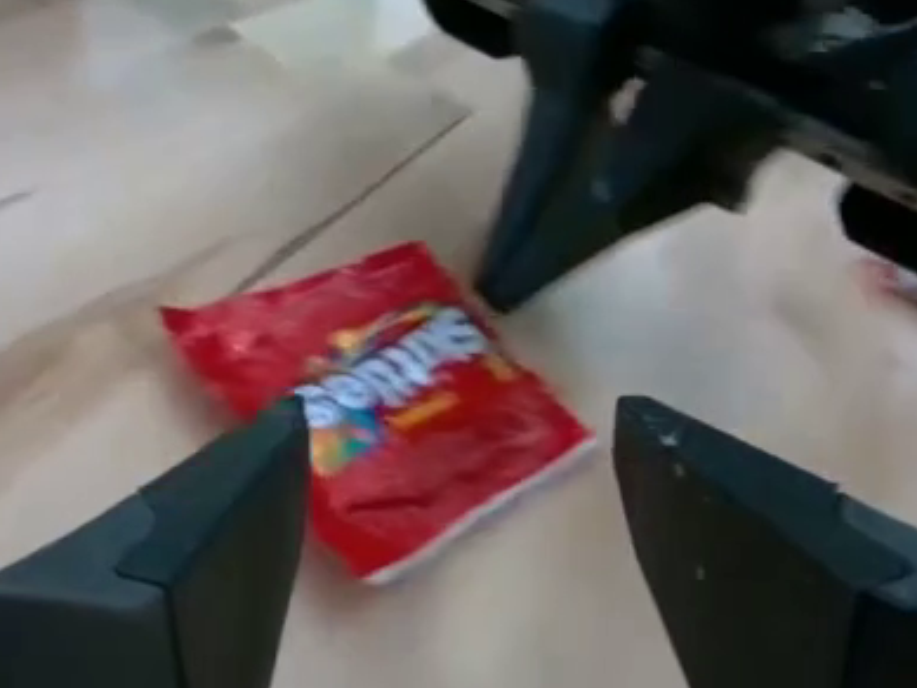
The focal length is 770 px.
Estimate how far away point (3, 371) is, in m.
0.147
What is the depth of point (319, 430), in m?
0.155
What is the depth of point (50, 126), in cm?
20.2
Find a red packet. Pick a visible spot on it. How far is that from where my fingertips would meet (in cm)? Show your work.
Where the fingertips would meet: at (466, 428), depth: about 11.0 cm
Red packet: at (444, 430), depth: about 16.7 cm
Forward = object depth - fingertip depth = 16.7 - 11.0 = 5.7 cm
Right of the fingertips: about 0.0 cm
Down from the fingertips: about 1.0 cm
Total distance = sqrt(forward^2 + right^2 + down^2) = sqrt(5.7^2 + 0.0^2 + 1.0^2) = 5.8 cm
